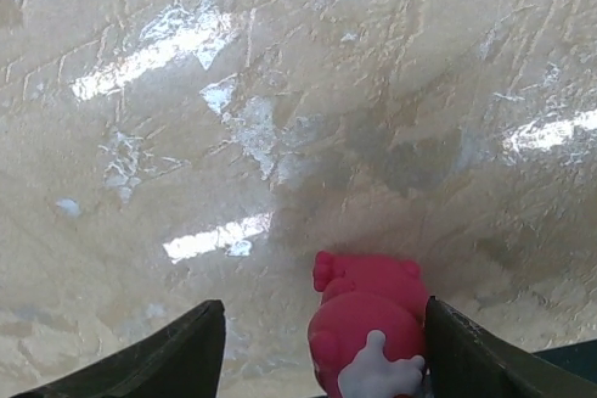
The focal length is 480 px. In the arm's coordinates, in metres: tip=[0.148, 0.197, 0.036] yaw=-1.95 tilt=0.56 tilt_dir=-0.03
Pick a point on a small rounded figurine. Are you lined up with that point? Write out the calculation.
Small rounded figurine: pixel (365, 331)
Going straight down, the gripper lands at: (323, 312)
Gap right in the picture ≈ 0.015 m
Gap up in the picture ≈ 0.001 m
Picture right, in the arm's axes = (cos(yaw), sin(yaw)) = (cos(-1.95), sin(-1.95)) = (-0.370, -0.929)
Picture up, in the arm's axes = (-sin(yaw), cos(yaw)) = (0.929, -0.370)
Move = gap right × picture right + gap up × picture up = 0.015 × (-0.370, -0.929) + 0.001 × (0.929, -0.370) = (-0.005, -0.014) m
Target = tip + move = (0.148, 0.197) + (-0.005, -0.014) = (0.143, 0.183) m
Length of the move = √((-0.005)² + (-0.014)²) = 0.015 m
Lined up (within 0.02 m)? 0.015 < 0.02, so yes
